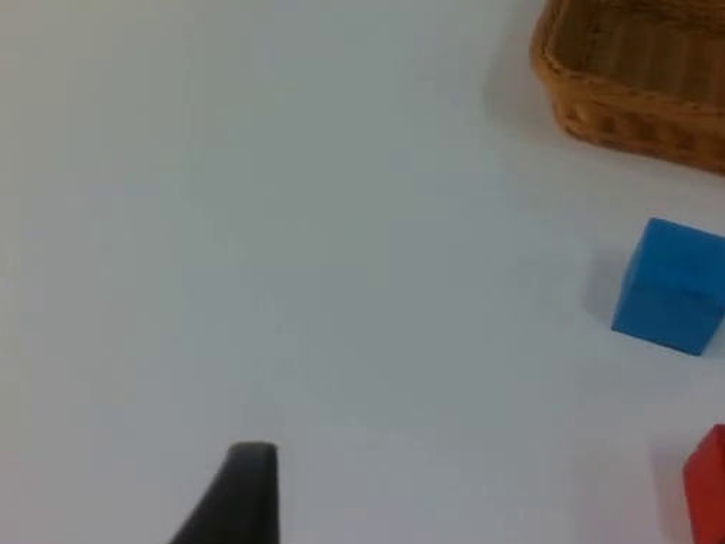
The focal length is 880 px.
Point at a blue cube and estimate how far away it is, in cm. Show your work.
Location: (676, 286)
Opposite edges: (661, 344), (697, 230)
Span in the image = sqrt((697 - 661)**2 + (344 - 230)**2) = 120 px
Real span ~ 6.6 cm
Depth = focal length * real span / span in the image = 880 * 6.6 / 120 = 48.4 cm
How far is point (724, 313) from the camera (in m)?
0.461
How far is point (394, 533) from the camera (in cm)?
43.1
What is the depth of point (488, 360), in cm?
49.3
